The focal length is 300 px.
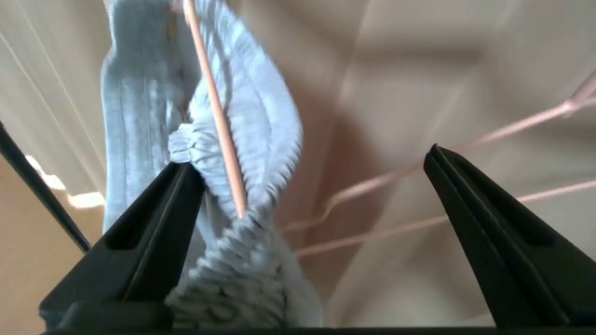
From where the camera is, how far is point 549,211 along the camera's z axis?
0.956 feet

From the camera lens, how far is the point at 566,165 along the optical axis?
25.9 cm

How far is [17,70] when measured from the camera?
1.569ft

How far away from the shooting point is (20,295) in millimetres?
934

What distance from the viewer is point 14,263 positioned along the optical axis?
0.989 m

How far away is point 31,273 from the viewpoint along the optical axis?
0.976 m

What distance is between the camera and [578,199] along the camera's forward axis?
0.270m

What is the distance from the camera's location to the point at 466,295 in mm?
449

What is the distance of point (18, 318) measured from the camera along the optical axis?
896mm
